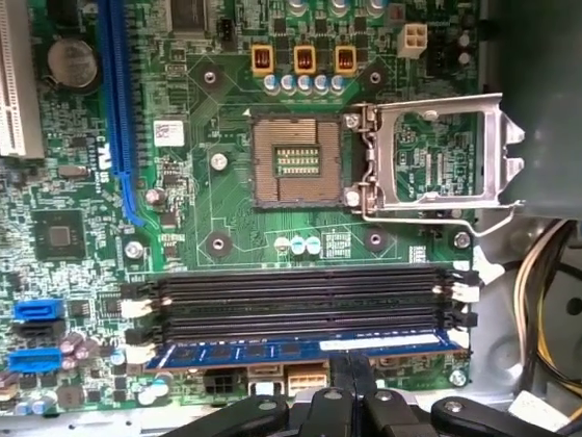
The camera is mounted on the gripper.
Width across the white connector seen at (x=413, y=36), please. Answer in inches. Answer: Something like 0.5 in.
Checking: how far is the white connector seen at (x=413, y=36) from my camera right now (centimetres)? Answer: Its depth is about 17.4 cm.
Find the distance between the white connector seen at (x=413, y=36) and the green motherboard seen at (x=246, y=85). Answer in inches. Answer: My estimate is 3.0 in.
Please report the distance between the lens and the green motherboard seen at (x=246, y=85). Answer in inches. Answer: Roughly 7.2 in.
